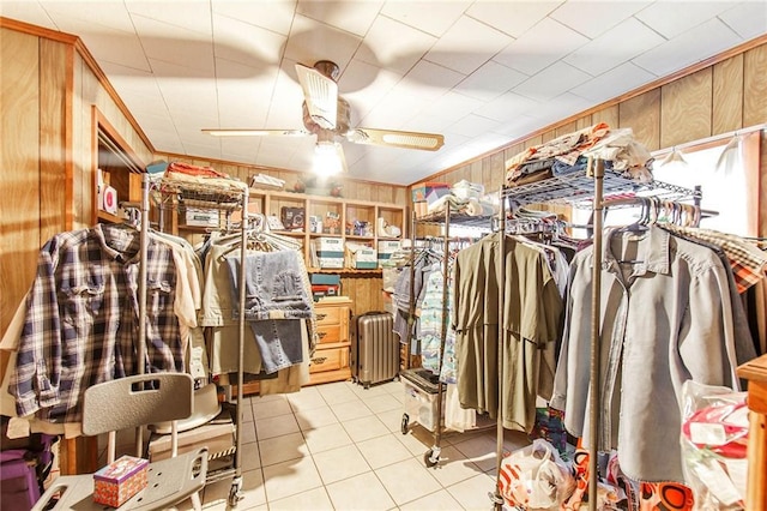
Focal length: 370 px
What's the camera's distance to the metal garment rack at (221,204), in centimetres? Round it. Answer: Approx. 216 centimetres.
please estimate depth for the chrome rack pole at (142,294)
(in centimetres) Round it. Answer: Approx. 151 centimetres.
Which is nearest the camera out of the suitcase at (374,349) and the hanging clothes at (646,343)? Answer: The hanging clothes.
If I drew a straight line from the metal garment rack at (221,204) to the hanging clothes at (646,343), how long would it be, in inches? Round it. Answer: Approx. 84 inches.
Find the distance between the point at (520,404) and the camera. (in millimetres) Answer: Approx. 1600 millimetres.
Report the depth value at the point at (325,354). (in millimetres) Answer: Approx. 3236 millimetres.
